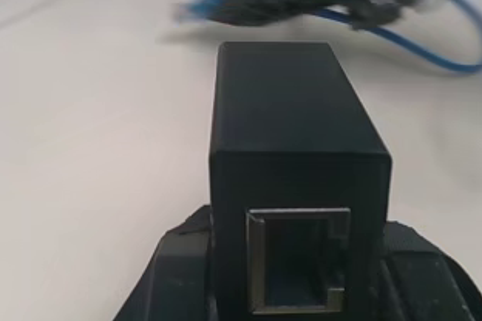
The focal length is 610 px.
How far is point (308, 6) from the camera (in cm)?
30.9
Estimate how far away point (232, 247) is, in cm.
7.1
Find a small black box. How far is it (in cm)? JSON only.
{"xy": [298, 168], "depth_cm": 6.9}
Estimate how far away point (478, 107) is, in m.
0.349
